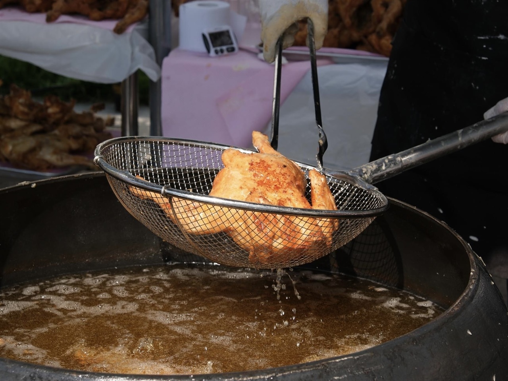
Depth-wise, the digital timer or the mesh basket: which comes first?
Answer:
mesh basket
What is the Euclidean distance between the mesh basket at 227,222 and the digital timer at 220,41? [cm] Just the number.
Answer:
84.1
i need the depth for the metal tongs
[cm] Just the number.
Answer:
109.0
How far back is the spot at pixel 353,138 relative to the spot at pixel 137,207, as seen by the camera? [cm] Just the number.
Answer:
66.6
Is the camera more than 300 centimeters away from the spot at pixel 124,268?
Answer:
No
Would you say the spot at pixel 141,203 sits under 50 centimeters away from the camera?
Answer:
No
